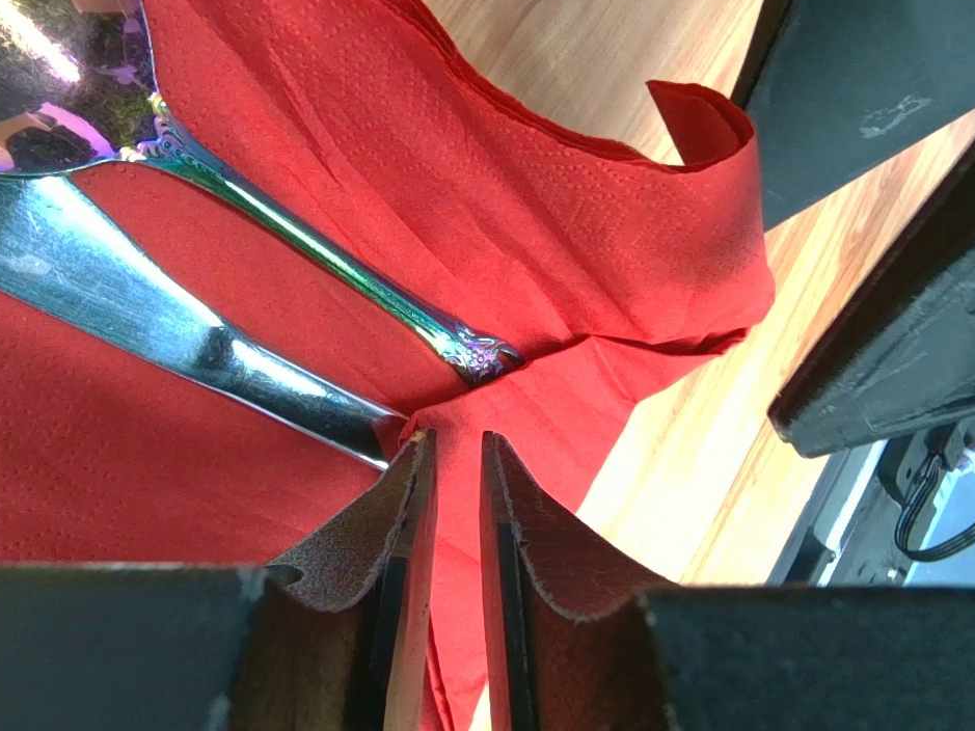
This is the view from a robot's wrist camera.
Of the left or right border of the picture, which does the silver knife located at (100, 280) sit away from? right
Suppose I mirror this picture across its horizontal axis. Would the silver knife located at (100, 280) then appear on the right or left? left
